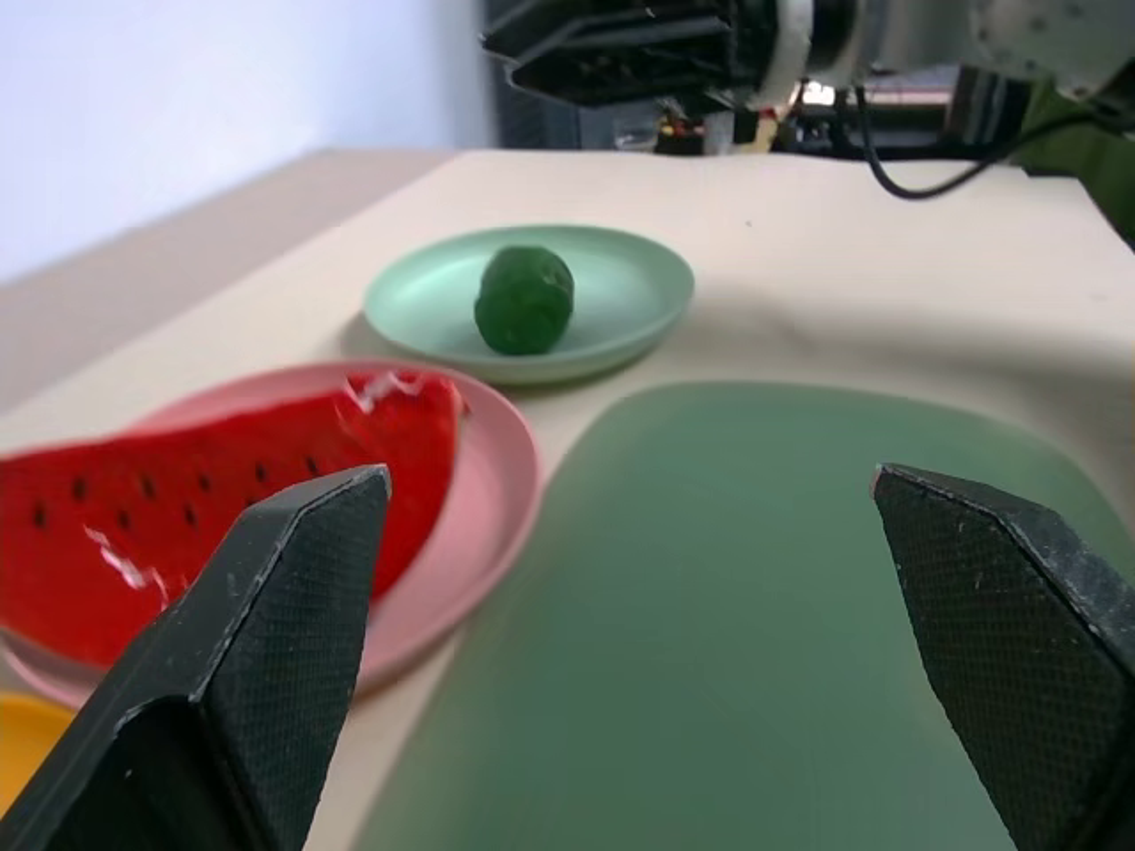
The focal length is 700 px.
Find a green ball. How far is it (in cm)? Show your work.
Location: (525, 302)
Endpoints: (477, 301), (571, 301)
Span in the image = 571 - 477 = 94 px
Actual span ≈ 5.0 cm
Distance from the camera = focal length * actual span / span in the image = 700 * 5.0 / 94 = 37.2 cm
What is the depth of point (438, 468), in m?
0.252
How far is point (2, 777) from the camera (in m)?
0.192
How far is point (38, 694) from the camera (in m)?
0.208
